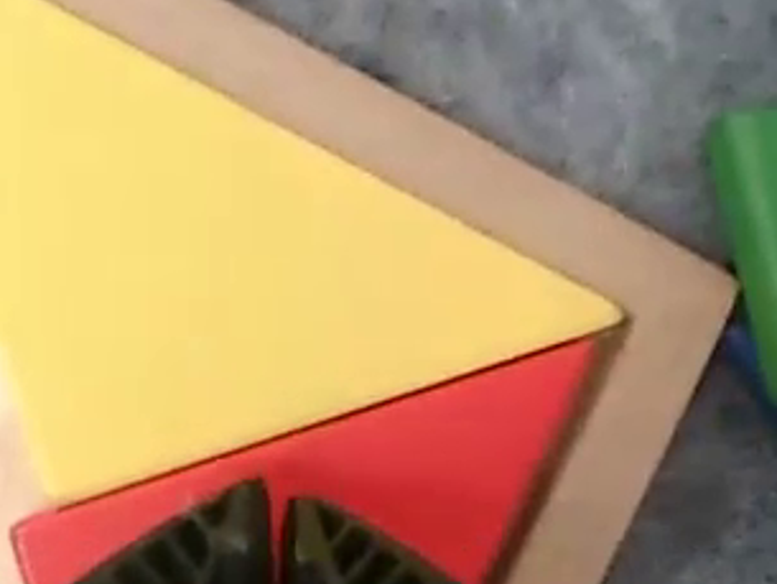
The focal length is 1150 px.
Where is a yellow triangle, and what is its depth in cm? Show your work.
Position in the image: (199, 286)
Edges: (46, 480), (244, 108)
Apparent span = √((244 − 46)² + (480 − 108)²) = 421 px
Physical span ≈ 4.7 cm
Depth = focal length × physical span ÷ apparent span = 1150 × 4.7 ÷ 421 = 12.8 cm
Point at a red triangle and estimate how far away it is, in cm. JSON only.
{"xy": [436, 465], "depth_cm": 13.2}
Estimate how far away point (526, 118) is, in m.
0.14
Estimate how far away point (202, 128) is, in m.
0.13
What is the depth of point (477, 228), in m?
0.13
